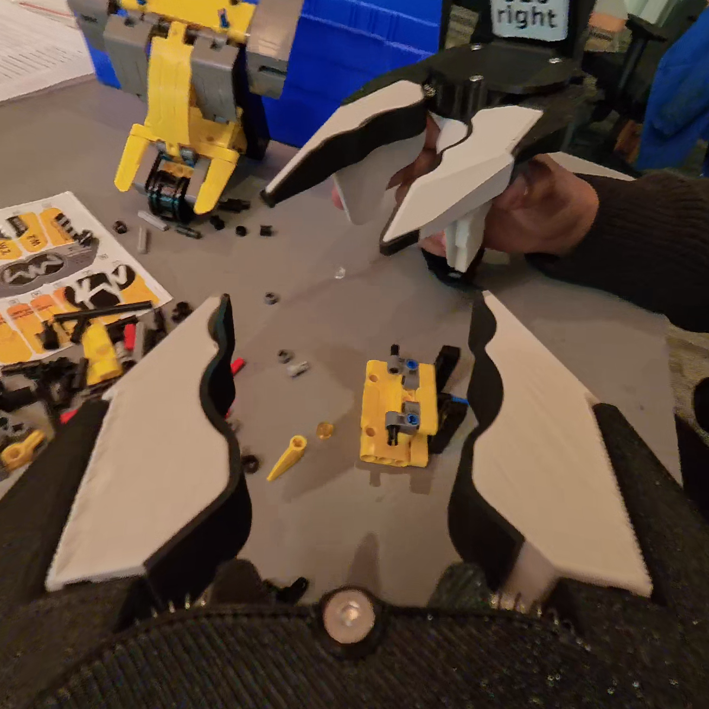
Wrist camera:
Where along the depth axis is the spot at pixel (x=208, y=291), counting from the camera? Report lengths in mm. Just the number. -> 258
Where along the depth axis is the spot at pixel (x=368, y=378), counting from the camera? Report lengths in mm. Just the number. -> 228
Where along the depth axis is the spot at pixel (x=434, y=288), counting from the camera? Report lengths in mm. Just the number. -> 297
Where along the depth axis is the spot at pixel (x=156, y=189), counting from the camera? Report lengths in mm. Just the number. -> 270
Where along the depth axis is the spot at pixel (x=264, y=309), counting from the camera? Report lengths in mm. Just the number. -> 257
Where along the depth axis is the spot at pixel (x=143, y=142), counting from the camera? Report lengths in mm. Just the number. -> 277
